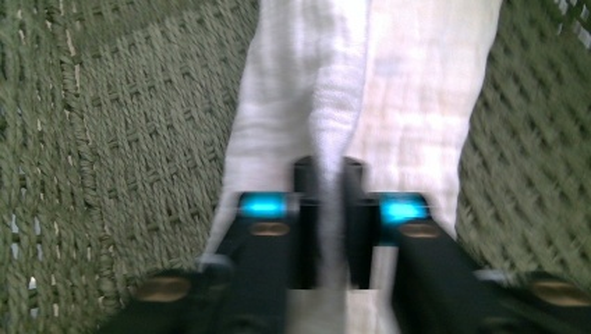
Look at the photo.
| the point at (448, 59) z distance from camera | 141 millimeters. |
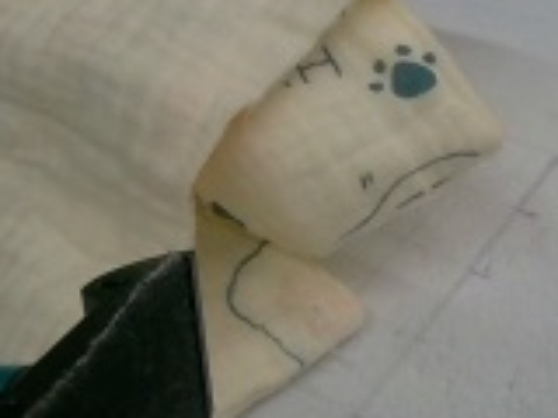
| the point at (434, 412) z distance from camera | 155 millimeters. |
